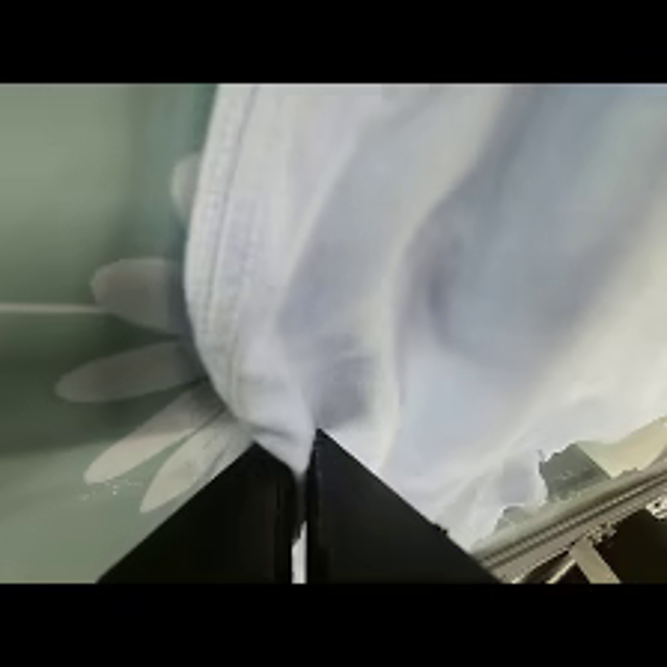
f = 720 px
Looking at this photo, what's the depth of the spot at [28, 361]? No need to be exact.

11 centimetres

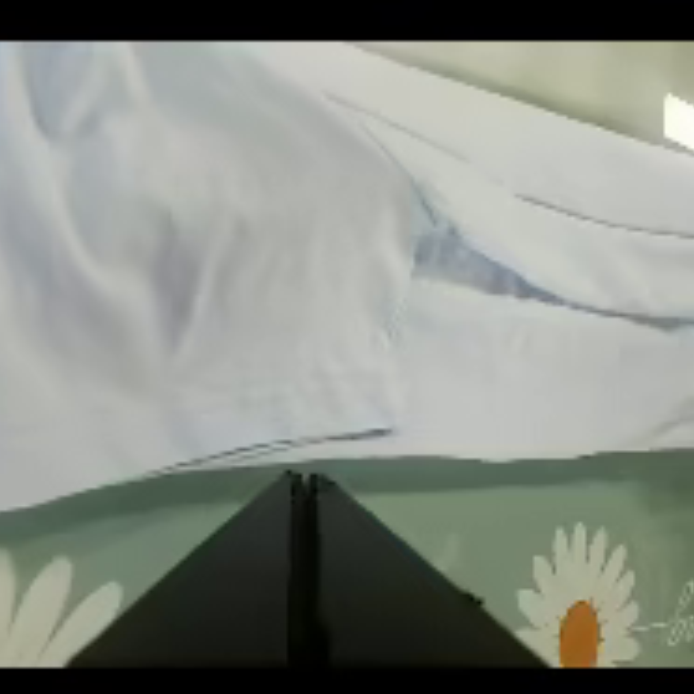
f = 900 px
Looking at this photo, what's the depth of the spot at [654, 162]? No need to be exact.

54 centimetres

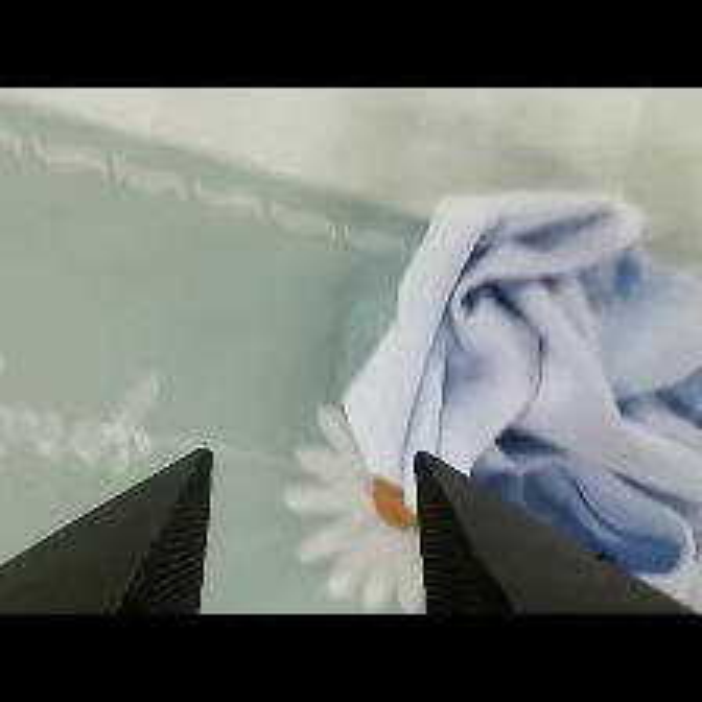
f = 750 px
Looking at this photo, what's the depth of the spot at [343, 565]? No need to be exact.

35 centimetres

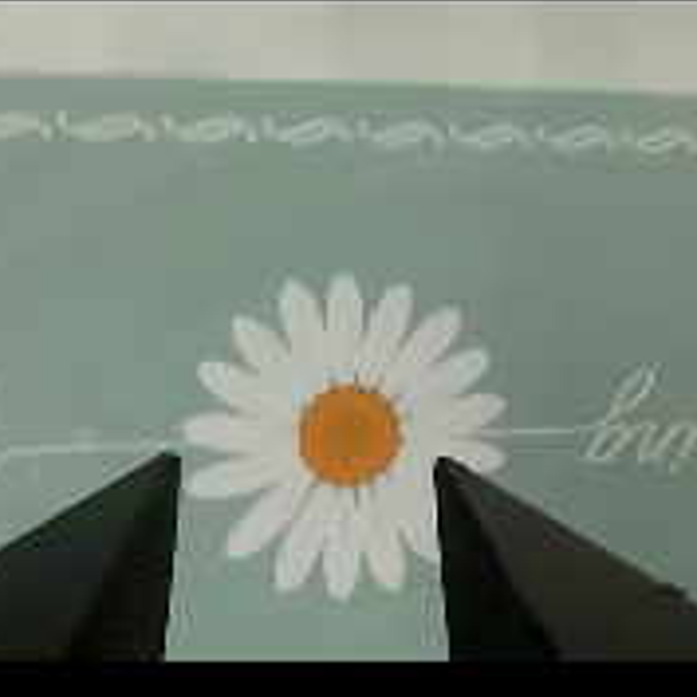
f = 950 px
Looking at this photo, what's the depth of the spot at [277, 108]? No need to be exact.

34 centimetres

